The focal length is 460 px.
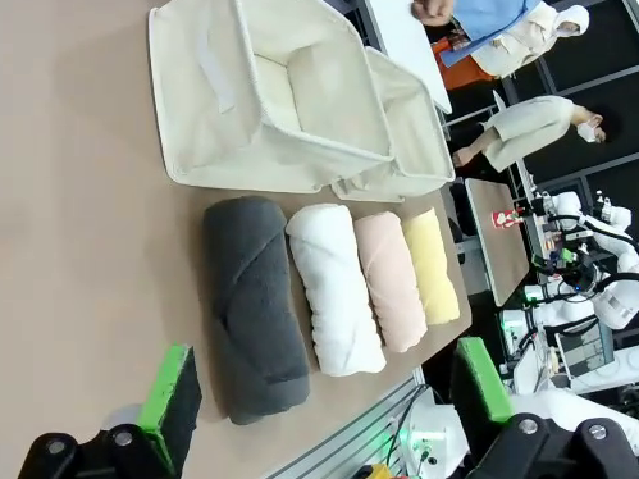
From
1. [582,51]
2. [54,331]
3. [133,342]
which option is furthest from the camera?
[582,51]

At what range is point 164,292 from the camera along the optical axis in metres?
0.409

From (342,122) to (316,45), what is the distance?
0.405 ft

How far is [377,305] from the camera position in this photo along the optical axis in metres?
0.707

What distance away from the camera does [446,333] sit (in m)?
0.976

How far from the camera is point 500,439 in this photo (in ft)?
0.291

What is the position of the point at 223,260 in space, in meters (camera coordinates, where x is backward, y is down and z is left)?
(-0.435, 0.020, 0.091)

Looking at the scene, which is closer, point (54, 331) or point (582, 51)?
point (54, 331)

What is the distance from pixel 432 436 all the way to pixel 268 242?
0.756 m

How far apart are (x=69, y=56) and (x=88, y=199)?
0.466 ft

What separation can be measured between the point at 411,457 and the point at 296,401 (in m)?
0.695

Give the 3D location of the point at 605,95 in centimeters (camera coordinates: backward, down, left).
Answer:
(-321.2, -117.2, -236.3)

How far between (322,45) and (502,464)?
2.129 ft

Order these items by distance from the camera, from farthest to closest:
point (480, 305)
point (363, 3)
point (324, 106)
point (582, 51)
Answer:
point (582, 51) → point (480, 305) → point (363, 3) → point (324, 106)

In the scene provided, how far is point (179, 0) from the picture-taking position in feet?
1.478

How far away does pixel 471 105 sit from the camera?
4.166 metres

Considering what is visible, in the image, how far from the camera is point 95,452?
0.092 metres

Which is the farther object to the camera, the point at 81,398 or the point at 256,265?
the point at 256,265

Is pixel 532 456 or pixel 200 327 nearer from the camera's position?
pixel 532 456

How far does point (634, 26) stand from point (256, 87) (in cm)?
399.7

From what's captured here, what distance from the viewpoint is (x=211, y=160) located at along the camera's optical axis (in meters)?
0.435

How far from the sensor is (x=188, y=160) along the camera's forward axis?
1.457 feet

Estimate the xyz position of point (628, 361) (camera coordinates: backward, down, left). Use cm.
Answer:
(-331.2, 107.7, -266.3)
